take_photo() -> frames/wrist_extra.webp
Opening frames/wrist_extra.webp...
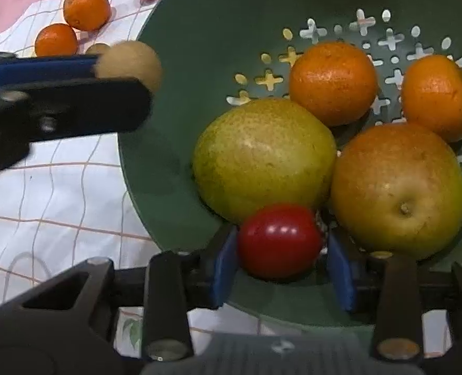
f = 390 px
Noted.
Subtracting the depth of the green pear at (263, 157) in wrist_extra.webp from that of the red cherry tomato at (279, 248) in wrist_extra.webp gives -3.7 cm.
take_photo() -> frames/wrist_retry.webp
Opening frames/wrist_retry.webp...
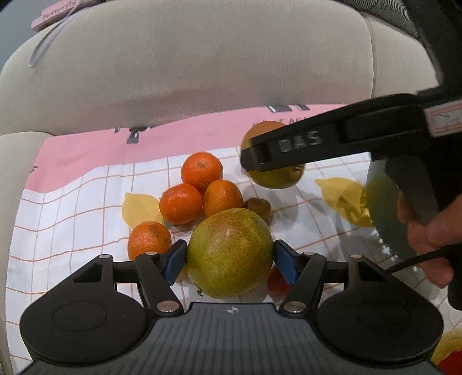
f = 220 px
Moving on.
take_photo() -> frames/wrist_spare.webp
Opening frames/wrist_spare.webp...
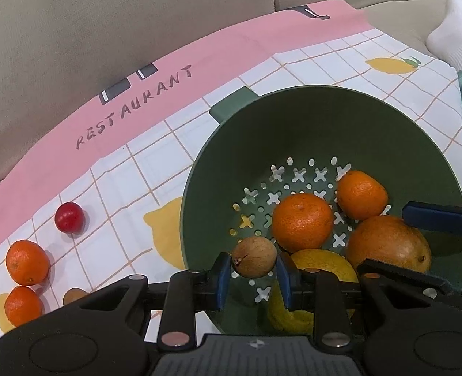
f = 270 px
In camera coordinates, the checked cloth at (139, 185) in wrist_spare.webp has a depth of 25.1 cm.
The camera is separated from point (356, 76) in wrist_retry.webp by 39.2 cm.
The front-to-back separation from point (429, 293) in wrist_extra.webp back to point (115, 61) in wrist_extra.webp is 4.6 cm.
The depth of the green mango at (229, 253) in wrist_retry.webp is 12.1 cm.
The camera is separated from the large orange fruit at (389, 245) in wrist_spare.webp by 15.5 cm.
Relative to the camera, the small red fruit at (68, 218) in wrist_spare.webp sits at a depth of 22.4 cm.
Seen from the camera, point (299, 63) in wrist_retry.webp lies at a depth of 36.1 cm.
